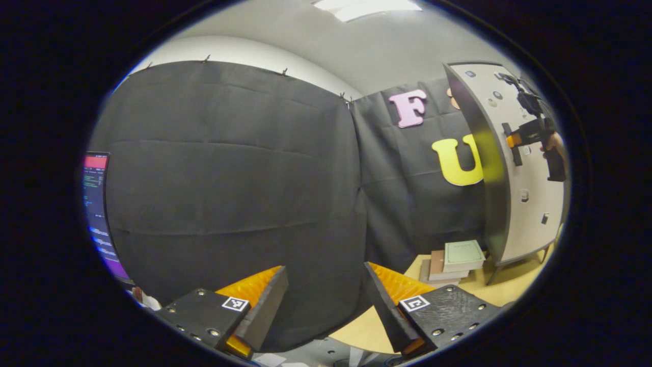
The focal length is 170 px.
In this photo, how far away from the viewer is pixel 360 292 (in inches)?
36.86

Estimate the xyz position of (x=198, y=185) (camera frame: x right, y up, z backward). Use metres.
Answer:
(-0.459, 0.000, -0.464)

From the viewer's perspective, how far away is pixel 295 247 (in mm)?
694

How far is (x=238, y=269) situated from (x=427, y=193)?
3.527 ft

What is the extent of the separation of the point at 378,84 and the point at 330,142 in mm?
2242

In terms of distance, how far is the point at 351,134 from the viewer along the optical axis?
121.3cm

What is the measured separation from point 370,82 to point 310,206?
2.671 meters

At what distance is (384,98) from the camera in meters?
1.097

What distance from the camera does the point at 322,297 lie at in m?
0.718

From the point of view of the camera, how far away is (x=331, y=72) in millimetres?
1981

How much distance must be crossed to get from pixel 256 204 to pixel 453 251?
36.44 inches

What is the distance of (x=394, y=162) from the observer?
1.009m

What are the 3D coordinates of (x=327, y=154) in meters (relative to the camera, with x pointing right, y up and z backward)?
(0.019, 0.212, -0.975)

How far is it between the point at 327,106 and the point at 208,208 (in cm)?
109.7

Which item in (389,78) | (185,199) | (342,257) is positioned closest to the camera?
(185,199)

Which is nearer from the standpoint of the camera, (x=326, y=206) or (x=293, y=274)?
(x=293, y=274)

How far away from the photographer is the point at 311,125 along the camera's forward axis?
0.937 metres

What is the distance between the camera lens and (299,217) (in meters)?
0.745

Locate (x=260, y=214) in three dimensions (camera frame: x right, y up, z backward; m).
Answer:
(-0.263, -0.134, -0.615)

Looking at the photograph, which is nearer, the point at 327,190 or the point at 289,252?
the point at 289,252

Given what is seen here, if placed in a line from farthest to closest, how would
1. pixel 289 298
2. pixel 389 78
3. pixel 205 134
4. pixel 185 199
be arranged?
pixel 389 78 > pixel 289 298 > pixel 205 134 > pixel 185 199

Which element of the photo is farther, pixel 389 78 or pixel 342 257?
pixel 389 78

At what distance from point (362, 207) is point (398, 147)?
0.531m
